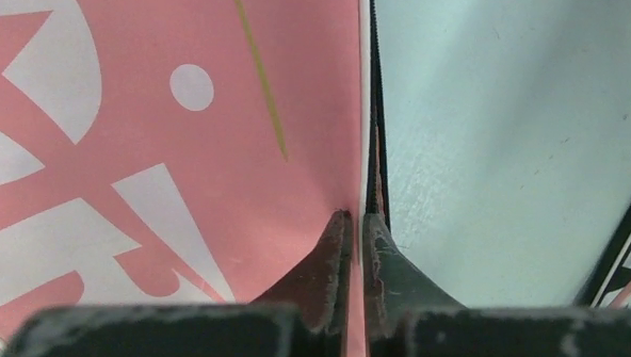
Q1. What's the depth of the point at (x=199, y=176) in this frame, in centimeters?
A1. 19.7 cm

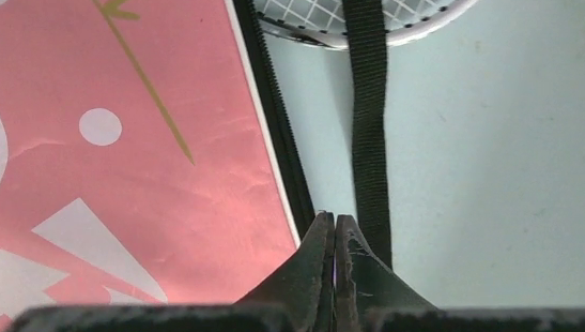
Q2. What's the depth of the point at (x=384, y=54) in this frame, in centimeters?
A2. 21.6 cm

